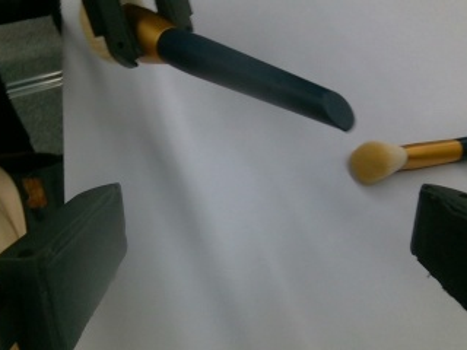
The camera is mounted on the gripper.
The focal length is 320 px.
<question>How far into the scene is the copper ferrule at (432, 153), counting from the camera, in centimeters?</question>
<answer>Its depth is about 22.6 centimeters.</answer>
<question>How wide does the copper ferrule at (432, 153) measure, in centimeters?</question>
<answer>Maybe 1.7 centimeters.</answer>
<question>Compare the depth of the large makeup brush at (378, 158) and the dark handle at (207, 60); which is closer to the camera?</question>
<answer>That would be the dark handle.</answer>
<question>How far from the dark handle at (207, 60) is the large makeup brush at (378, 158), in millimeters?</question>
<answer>143 millimeters or so.</answer>
